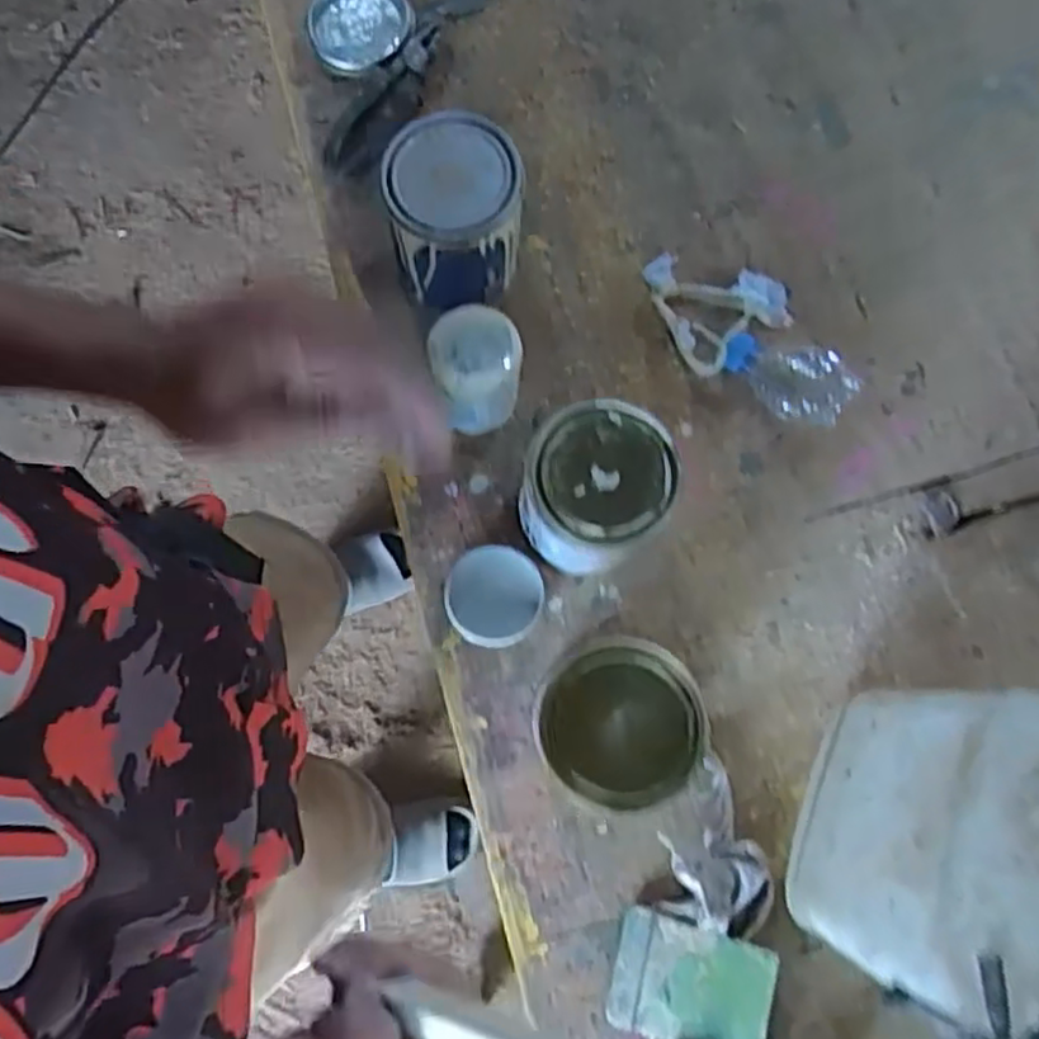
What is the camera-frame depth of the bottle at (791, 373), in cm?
71.0
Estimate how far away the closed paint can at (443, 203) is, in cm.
69.5
